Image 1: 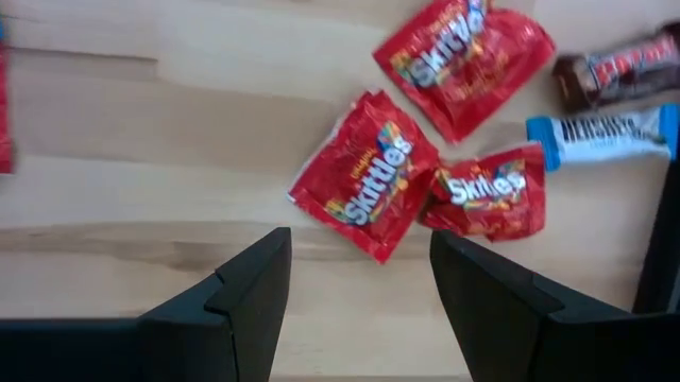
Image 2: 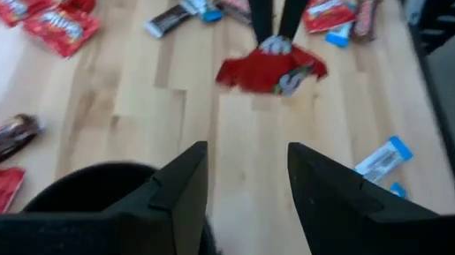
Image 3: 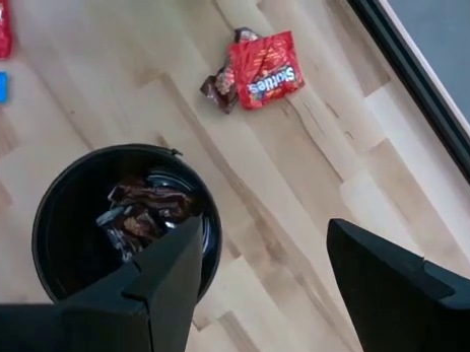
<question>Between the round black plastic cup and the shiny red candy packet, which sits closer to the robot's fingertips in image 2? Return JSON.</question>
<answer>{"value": "round black plastic cup"}</answer>
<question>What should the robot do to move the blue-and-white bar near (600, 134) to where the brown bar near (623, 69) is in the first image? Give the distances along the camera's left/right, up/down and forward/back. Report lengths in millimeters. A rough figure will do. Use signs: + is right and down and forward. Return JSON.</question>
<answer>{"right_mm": 3, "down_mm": -35, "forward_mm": -12}</answer>
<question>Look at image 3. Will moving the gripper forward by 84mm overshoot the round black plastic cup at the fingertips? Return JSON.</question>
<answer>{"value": false}</answer>
